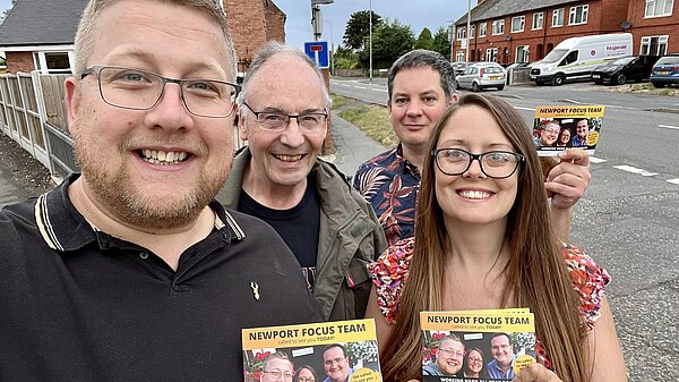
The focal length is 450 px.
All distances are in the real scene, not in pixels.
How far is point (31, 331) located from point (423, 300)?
1.27m

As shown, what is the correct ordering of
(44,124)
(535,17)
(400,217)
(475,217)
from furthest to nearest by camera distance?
(535,17)
(44,124)
(400,217)
(475,217)

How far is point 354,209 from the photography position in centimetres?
222

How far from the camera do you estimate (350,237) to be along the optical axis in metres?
2.12

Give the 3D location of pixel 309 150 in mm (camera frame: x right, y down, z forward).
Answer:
(-147, -200, 2230)

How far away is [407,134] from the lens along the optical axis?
2748mm

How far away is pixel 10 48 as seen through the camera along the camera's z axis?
2208 centimetres

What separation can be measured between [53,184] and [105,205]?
870cm

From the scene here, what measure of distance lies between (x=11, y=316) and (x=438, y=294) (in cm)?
137

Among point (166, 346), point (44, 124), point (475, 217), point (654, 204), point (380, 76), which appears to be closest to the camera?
point (166, 346)

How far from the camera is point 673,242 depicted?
17.6 feet

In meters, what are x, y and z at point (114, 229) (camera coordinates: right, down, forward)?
(-0.66, 0.11, 1.33)

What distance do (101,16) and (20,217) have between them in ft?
2.03

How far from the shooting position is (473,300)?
179 cm

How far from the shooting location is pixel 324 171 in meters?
2.36

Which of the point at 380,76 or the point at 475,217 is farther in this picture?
the point at 380,76

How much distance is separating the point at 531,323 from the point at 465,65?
33263 millimetres

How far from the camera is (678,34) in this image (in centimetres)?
3111

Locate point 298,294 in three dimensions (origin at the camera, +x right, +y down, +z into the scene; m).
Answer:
(-0.15, 0.37, 1.61)

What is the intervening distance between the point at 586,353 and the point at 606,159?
956 centimetres

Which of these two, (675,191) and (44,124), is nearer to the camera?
(675,191)

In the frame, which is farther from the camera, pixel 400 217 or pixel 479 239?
pixel 400 217

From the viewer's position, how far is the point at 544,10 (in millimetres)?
40500
